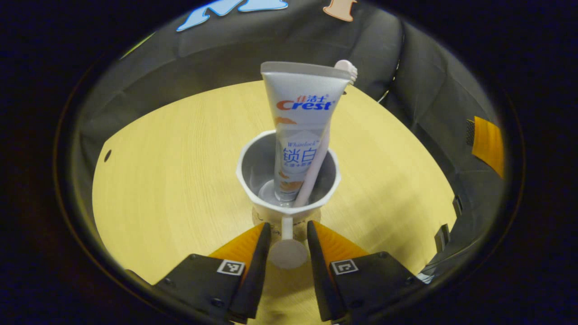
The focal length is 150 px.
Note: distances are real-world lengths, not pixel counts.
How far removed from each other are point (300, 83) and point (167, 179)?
293 mm

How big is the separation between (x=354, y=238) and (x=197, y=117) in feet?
1.523

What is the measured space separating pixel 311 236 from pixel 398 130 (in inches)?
19.51

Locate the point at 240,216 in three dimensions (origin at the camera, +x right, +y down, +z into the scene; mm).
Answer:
(-71, 81, 191)

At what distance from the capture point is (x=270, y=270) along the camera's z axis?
0.491 feet

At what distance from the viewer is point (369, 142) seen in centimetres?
31.4

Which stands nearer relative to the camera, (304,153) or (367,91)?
(304,153)

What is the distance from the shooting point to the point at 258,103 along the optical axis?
361 millimetres

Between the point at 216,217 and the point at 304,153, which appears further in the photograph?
the point at 216,217

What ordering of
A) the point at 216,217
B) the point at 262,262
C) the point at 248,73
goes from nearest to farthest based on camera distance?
the point at 262,262
the point at 216,217
the point at 248,73

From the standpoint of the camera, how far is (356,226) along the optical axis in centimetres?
19.7

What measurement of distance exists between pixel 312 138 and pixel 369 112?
464mm

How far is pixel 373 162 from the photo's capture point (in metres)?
0.278

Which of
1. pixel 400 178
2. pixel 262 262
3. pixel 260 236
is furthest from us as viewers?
pixel 400 178

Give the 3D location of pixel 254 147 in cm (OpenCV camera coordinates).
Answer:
(-2.8, -1.9, 11.4)

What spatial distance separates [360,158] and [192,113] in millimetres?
456

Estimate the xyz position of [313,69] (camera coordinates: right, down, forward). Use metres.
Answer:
(0.009, -0.044, 0.044)

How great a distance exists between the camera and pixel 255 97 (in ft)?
1.244

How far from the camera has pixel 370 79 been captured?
0.526 meters

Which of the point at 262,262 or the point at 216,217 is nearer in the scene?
the point at 262,262

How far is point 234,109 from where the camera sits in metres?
0.335

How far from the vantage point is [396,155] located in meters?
0.301

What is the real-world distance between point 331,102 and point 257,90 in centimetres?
44.9
